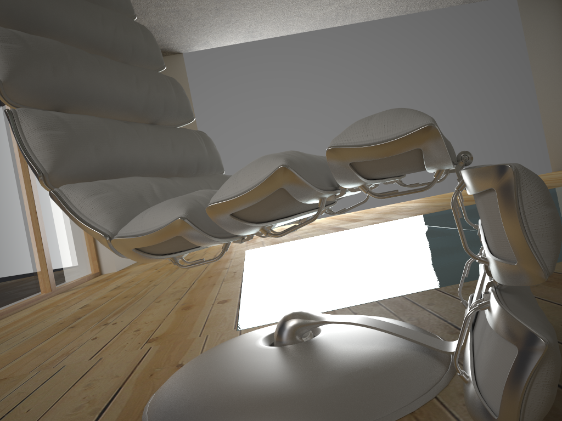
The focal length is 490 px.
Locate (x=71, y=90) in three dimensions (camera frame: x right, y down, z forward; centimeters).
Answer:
(-36, -18, 84)

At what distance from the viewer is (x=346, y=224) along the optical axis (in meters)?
4.35

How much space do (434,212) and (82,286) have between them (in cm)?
262

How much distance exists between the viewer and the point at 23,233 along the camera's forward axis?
2.92 meters

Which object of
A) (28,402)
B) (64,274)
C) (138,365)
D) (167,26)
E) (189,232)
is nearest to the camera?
(189,232)

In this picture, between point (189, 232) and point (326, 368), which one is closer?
point (189, 232)

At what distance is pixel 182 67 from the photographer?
20.6ft

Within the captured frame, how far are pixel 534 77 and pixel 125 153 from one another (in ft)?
23.0

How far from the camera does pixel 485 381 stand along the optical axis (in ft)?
1.79

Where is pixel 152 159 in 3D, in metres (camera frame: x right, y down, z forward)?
(-0.24, -0.07, 0.92)

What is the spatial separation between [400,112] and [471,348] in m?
0.36

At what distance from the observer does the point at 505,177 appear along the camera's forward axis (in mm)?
482

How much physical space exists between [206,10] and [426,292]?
15.1 ft

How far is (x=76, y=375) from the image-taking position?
1.14 meters

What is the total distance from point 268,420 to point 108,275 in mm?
3540

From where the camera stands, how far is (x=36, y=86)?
0.78m

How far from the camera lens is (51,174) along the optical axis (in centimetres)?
70

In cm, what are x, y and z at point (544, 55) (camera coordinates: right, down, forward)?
(357, -191, 660)

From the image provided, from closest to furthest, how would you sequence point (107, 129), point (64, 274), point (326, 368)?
1. point (326, 368)
2. point (107, 129)
3. point (64, 274)

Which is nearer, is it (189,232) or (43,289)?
(189,232)

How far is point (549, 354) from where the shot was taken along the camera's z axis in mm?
483

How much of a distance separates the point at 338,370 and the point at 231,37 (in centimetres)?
585
